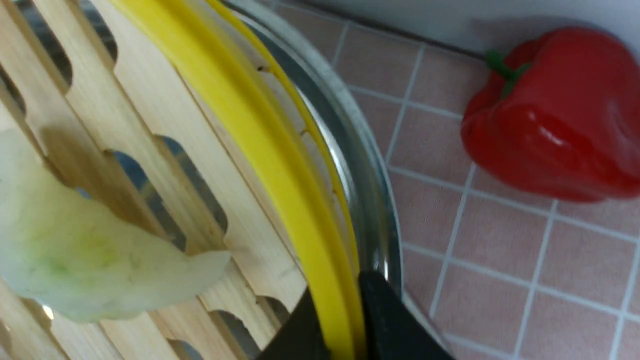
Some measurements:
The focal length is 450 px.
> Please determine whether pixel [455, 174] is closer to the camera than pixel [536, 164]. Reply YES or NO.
NO
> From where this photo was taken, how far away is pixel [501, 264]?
Roughly 247 mm
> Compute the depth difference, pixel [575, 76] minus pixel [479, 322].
Roughly -58 mm
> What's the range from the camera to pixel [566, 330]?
Roughly 240 mm
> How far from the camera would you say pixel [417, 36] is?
Roughly 272 mm
